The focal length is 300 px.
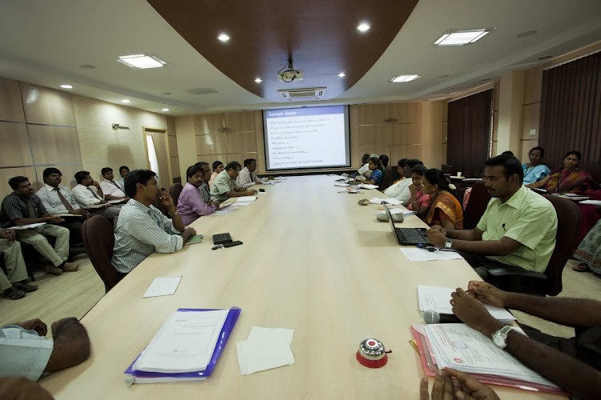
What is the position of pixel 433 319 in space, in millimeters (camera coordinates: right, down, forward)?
(486, 436, 1102)

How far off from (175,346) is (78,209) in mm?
4986

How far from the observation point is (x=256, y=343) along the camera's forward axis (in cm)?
104

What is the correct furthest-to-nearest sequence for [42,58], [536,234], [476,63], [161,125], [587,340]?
[161,125], [476,63], [42,58], [536,234], [587,340]

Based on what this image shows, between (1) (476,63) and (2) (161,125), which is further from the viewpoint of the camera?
(2) (161,125)

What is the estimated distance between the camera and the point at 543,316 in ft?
3.86

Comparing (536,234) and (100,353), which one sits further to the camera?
(536,234)

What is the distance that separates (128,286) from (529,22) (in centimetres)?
481

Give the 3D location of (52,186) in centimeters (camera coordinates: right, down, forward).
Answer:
(-378, -20, 461)

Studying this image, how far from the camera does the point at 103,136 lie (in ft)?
20.8

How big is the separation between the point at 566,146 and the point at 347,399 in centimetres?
619

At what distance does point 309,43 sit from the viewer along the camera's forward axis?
12.5 feet

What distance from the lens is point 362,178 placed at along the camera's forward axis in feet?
19.4

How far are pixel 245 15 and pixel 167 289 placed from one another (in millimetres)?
2655

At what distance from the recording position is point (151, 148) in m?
8.29

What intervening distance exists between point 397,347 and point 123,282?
139 centimetres

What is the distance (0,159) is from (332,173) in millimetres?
7374

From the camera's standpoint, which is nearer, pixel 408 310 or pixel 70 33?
pixel 408 310

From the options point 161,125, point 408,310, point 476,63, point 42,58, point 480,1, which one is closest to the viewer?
point 408,310

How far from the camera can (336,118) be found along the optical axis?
932cm

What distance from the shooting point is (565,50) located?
4.47 m

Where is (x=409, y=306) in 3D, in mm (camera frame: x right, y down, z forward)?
(444, 435, 1237)

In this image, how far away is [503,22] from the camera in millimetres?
3486
